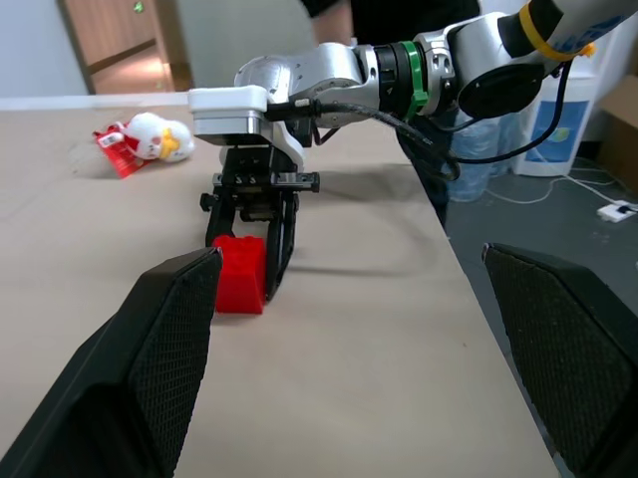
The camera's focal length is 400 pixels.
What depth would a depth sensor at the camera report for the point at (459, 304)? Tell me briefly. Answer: Somewhere near 256 mm.
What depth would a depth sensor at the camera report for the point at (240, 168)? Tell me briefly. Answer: Somewhere near 276 mm.
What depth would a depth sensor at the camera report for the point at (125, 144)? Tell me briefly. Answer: Somewhere near 426 mm.
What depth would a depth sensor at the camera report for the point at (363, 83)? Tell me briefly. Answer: Somewhere near 294 mm.
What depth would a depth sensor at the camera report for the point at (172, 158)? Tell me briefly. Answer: Somewhere near 446 mm.
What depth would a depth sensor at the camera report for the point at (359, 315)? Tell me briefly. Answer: Somewhere near 249 mm.
